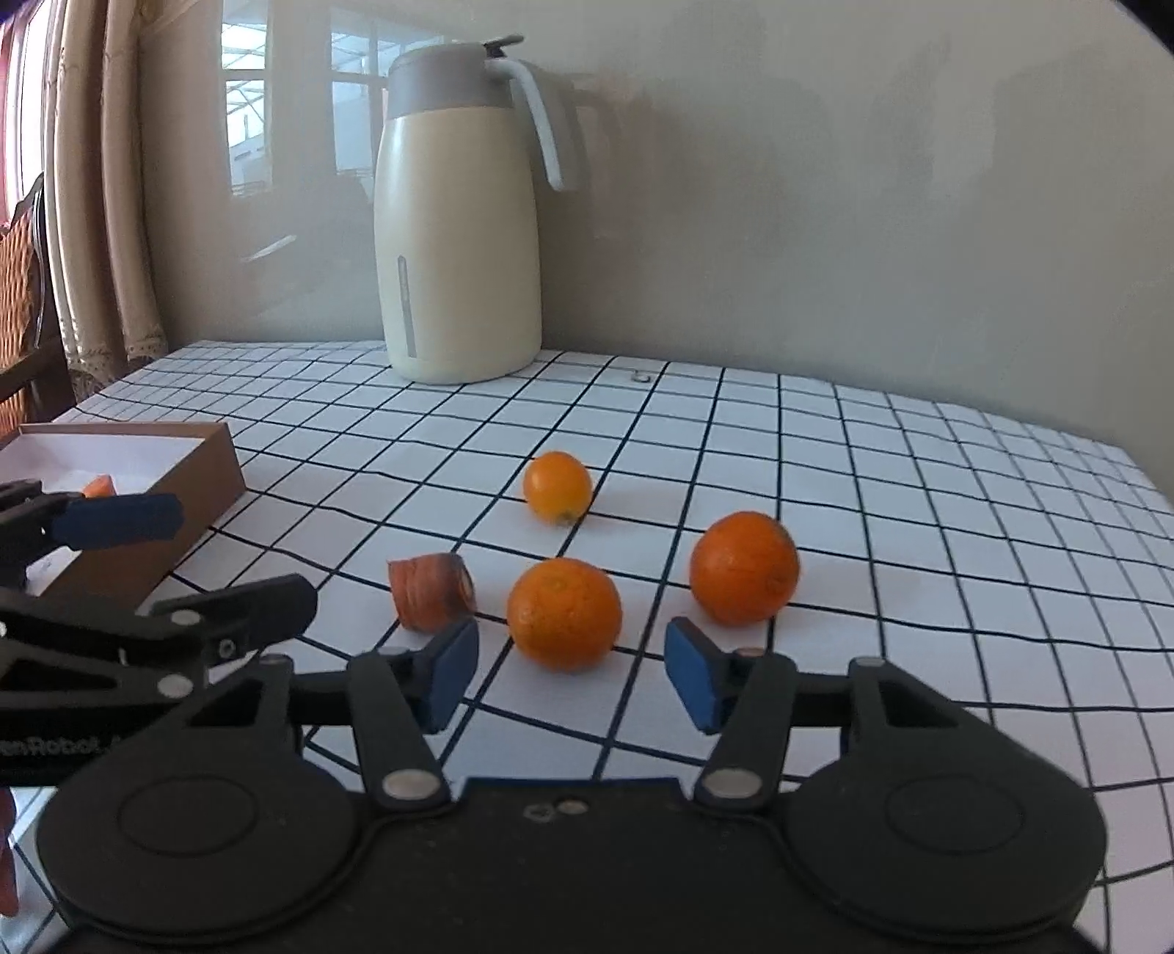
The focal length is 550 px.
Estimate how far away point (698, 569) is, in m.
0.196
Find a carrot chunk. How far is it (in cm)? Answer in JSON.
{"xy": [431, 591], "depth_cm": 19.0}
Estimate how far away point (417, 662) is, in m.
0.096
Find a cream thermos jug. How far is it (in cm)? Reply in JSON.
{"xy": [459, 221], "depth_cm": 34.9}
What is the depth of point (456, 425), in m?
0.357
